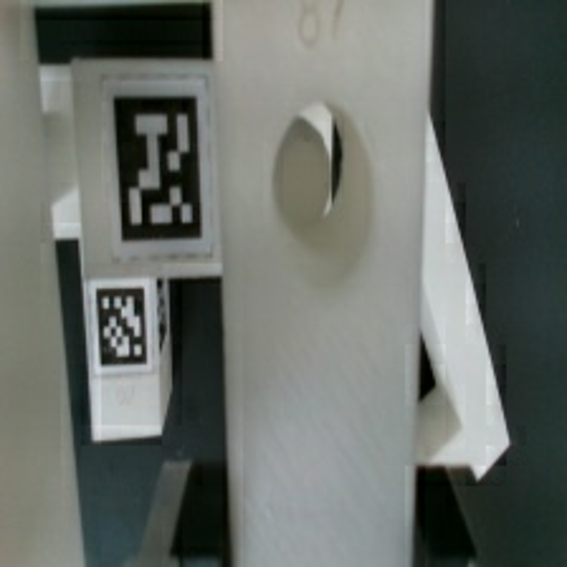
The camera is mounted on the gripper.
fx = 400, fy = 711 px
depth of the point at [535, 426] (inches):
9.1
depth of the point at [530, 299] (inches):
8.7
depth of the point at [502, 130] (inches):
8.1
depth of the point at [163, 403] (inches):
7.2
